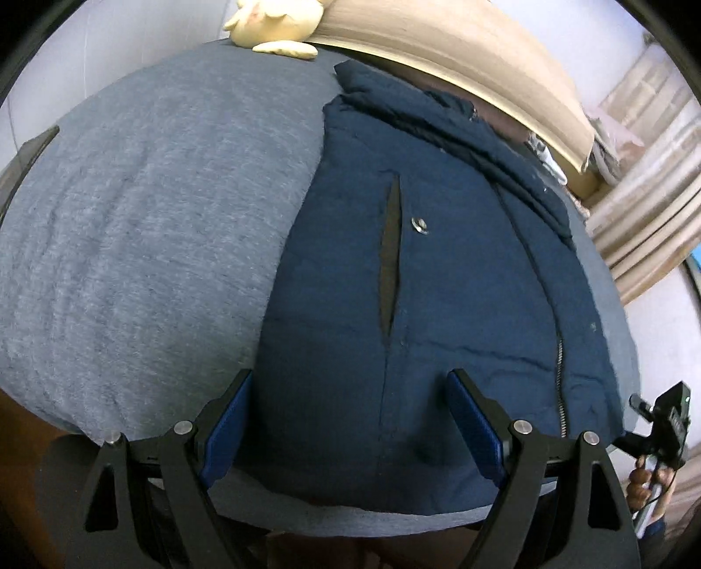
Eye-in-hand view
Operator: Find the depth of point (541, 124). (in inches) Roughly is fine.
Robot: Its depth is about 20 inches.
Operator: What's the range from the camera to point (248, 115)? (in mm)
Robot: 190 millimeters, roughly.
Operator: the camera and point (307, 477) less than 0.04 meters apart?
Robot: no
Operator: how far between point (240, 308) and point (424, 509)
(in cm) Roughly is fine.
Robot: Approximately 13 centimeters.
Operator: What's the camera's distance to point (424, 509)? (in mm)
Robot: I'd say 96 millimeters.
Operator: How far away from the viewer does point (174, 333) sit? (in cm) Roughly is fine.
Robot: It's 10 centimeters away.
